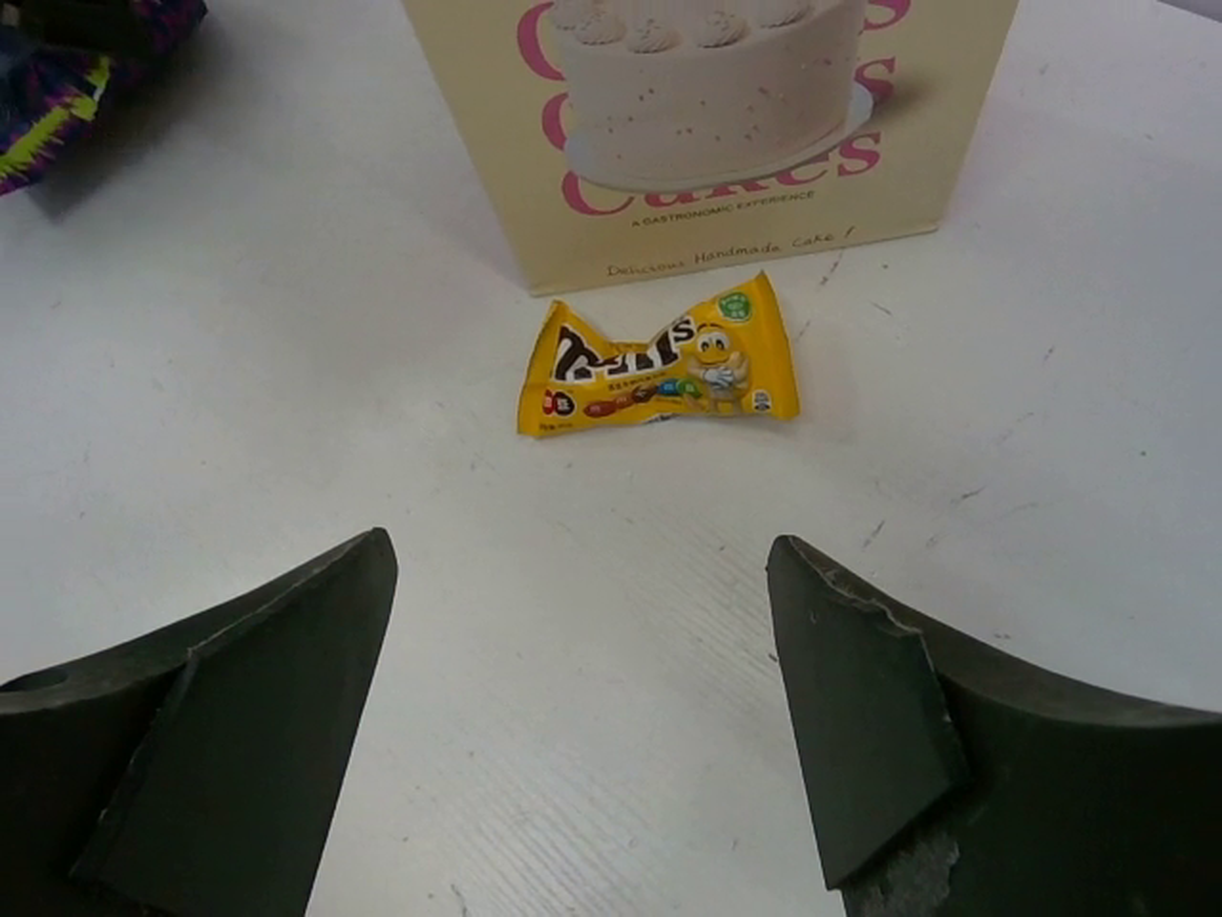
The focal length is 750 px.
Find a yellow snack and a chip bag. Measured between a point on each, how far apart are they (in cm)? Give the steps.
Yellow snack: at (655, 356), depth ~ 33.0 cm
Chip bag: at (56, 86), depth ~ 41.5 cm
Offset across the image ~ 37.0 cm
Depth offset = 41.5 - 33.0 = 8.5 cm
Distance = sqrt(offset across the image**2 + depth offset**2) = sqrt(37.0**2 + 8.5**2) = 38.0 cm
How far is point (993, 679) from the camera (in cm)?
7.9
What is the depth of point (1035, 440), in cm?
32.5
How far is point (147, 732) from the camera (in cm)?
7.1
